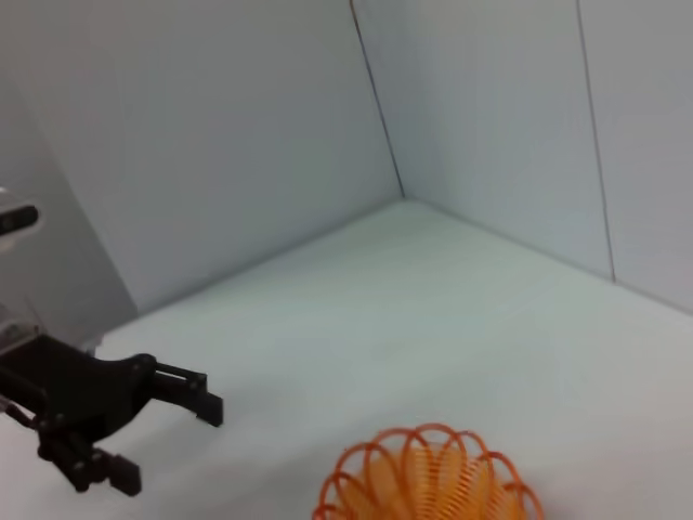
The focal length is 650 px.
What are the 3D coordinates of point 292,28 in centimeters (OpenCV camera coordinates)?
(-7.4, -28.4, 80.2)

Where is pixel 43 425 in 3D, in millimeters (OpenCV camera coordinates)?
(-175, 93, 375)

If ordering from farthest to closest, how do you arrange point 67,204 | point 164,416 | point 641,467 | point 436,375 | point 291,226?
point 67,204 > point 291,226 > point 164,416 > point 436,375 > point 641,467

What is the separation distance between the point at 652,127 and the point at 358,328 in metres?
0.32

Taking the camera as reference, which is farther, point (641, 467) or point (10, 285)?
point (10, 285)

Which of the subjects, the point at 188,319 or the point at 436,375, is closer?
the point at 436,375

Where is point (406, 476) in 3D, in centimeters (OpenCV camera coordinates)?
(3.5, 14.1, 43.2)

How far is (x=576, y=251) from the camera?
24.70 inches

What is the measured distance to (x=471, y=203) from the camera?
770 mm

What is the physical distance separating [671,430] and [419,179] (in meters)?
0.50

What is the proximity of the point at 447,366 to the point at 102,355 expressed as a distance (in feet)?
1.40

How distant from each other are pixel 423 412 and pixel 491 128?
12.01 inches

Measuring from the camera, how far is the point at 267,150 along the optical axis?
0.84m

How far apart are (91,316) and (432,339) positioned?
31.03 inches

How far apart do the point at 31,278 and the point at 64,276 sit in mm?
50

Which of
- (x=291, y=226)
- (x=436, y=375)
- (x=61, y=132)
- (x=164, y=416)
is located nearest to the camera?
(x=436, y=375)

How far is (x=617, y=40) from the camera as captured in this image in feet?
1.55

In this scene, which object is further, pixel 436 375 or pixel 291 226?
pixel 291 226

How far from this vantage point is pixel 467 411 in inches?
19.68

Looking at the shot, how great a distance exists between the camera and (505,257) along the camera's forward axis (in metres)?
0.69

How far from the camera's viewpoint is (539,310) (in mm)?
590

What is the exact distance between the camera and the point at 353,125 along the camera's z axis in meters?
0.88

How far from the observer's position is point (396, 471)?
43.3 cm
